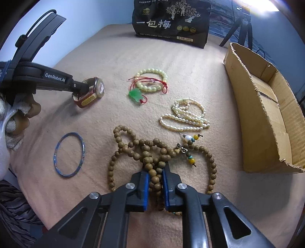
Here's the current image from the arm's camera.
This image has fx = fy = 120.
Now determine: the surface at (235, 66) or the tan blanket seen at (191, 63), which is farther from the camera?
The tan blanket seen at (191, 63).

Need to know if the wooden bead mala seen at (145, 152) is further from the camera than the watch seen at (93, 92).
No.

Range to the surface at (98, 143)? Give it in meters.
Around 0.143 meters.

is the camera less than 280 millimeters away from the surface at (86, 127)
Yes.

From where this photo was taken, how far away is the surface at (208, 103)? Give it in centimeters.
Around 15.8 centimeters.

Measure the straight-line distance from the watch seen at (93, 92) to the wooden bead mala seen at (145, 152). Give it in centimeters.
Around 11.9 centimeters.

